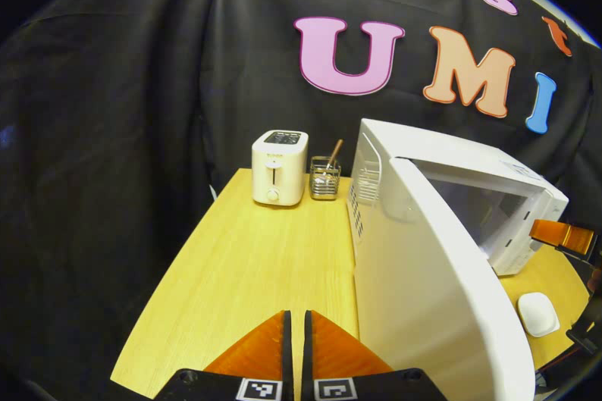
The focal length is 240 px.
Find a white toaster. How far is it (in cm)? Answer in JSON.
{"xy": [279, 150], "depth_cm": 52.3}
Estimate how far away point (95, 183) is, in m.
0.34
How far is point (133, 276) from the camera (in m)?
0.45
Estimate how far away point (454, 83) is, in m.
0.52
